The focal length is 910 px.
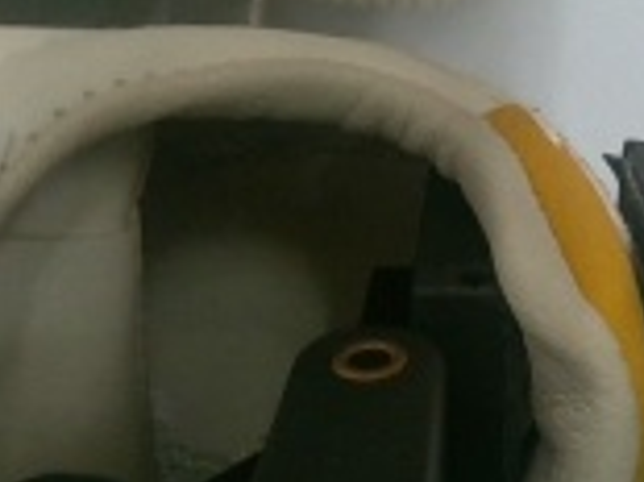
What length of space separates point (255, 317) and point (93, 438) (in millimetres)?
41

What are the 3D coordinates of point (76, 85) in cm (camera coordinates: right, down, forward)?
(-2.0, -1.3, 8.1)

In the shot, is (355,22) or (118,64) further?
(355,22)

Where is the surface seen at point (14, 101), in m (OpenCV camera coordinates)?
(-0.025, -0.012, 0.080)

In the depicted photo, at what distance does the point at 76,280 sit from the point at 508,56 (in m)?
0.100

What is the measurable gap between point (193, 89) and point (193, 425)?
56mm

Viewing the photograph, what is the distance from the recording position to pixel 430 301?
7.8cm

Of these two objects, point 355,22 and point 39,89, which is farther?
point 355,22

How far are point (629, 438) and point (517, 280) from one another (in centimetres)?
1.6

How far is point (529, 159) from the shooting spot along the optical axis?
0.083 meters

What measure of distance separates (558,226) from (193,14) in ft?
0.346

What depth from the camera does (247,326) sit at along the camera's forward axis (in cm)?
12.6

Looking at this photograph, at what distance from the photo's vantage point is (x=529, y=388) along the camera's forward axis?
0.262 feet

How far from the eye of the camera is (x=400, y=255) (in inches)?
4.50

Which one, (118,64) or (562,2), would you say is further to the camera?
(562,2)

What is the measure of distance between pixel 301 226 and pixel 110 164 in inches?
1.59

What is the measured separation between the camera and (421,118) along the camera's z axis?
0.288 ft

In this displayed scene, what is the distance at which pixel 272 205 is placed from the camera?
12.0cm

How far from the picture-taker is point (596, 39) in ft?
0.512

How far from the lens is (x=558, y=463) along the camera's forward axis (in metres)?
0.077

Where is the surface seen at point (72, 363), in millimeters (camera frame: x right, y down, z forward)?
(-22, 11, 86)
